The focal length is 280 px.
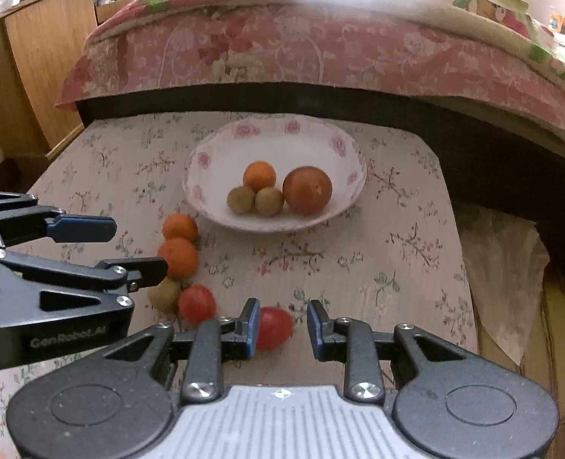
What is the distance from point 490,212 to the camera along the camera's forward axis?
51.0 cm

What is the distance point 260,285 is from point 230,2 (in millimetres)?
361

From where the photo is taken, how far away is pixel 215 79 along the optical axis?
358 millimetres

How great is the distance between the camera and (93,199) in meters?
0.298

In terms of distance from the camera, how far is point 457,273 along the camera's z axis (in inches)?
8.63

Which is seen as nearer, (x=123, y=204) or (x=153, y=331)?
(x=153, y=331)

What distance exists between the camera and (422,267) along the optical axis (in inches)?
8.89

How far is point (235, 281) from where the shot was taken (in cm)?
22.8

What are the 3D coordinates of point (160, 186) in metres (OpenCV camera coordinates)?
(-0.142, -0.051, 0.307)

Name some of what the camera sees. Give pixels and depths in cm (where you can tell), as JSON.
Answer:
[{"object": "large red-orange fruit", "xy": [307, 190], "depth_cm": 23.5}, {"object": "wooden cabinet", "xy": [33, 60]}]

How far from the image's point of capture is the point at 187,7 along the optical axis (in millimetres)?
293

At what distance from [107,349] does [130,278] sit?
75 millimetres

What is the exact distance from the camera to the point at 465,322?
0.191m

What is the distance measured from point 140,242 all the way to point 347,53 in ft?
1.083

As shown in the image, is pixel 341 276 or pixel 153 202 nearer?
pixel 341 276

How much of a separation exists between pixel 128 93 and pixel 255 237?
0.366 m

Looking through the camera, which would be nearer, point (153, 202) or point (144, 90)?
point (153, 202)

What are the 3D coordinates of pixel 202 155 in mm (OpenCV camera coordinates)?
(-87, -82, 297)
